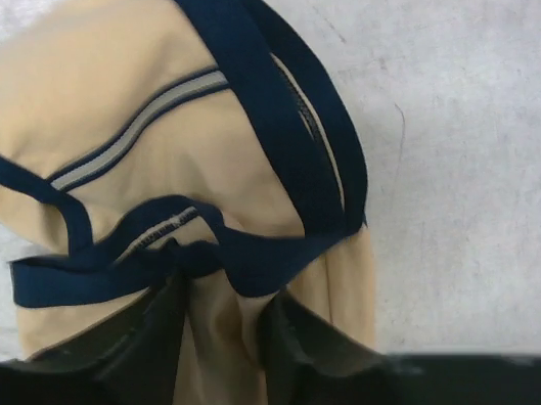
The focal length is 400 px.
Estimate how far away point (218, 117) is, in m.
0.134
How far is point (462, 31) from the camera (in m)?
0.142
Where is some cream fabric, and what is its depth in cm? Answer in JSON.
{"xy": [60, 89], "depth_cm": 12.7}
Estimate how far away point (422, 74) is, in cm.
14.4
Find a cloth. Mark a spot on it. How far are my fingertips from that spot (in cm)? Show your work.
Where the fingertips would meet: pixel (223, 279), depth ≈ 14.9 cm
Cloth: pixel (159, 130), depth ≈ 13.5 cm
Forward = object depth - fingertip depth = 13.5 - 14.9 = -1.4 cm
Right of the fingertips ≈ -2.1 cm
Down from the fingertips ≈ -5.1 cm
Total distance = √(forward² + right² + down²) = √((-1.4)² + (-2.1)² + (-5.1)²) = 5.7 cm
